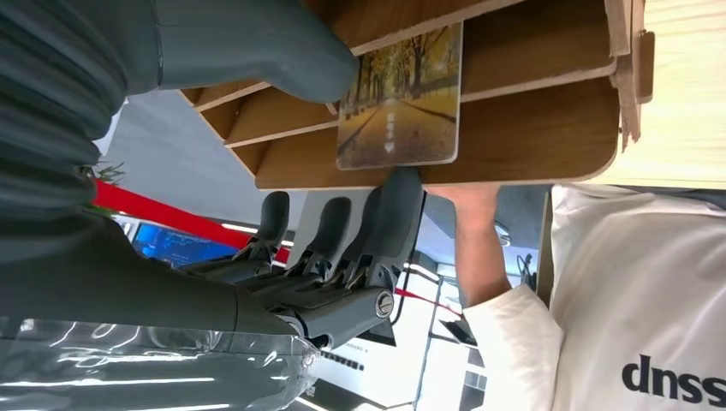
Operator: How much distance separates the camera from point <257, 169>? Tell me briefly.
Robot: 251 millimetres, roughly.
